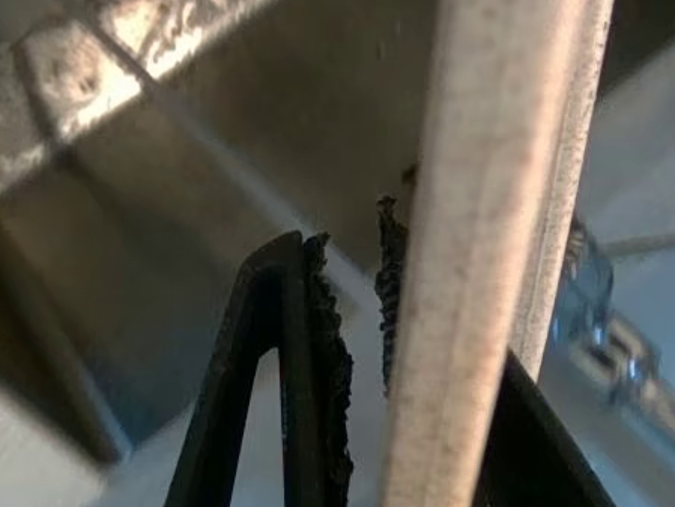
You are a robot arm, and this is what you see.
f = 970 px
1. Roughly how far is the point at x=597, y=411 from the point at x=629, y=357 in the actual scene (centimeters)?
Around 4.2 centimeters
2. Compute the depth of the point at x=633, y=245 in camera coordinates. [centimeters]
Around 50.0 centimeters
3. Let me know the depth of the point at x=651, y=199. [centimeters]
Around 64.0 centimeters
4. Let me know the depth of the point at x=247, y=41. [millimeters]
Around 613 millimeters
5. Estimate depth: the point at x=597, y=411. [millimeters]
Around 543 millimeters
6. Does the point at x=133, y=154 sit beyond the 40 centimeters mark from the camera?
Yes
